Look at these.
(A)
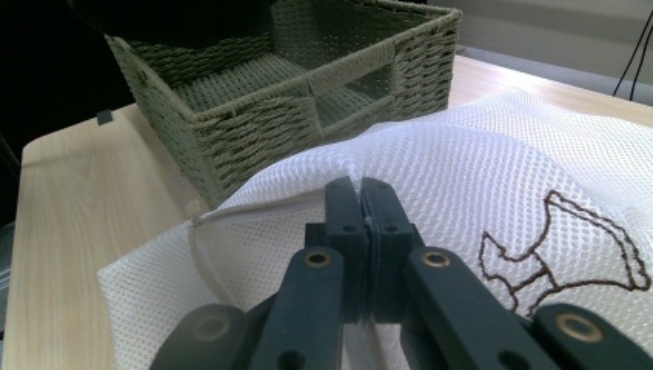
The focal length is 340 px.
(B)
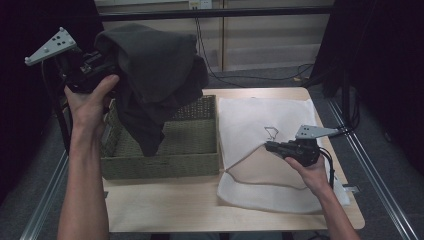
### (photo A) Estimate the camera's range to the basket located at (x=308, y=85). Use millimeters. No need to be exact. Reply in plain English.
The distance between the lens and the basket located at (x=308, y=85) is 242mm.

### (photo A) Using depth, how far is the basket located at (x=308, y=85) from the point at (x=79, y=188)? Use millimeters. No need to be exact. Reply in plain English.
As the crow flies, the basket located at (x=308, y=85) to the point at (x=79, y=188) is 312mm.

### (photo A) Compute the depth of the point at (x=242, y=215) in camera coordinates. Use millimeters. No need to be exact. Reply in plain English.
Along the camera's viewing axis, the point at (x=242, y=215) is 167mm out.

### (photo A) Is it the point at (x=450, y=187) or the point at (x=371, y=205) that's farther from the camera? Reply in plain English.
Given the point at (x=450, y=187) and the point at (x=371, y=205), the farther one from the lens is the point at (x=450, y=187).

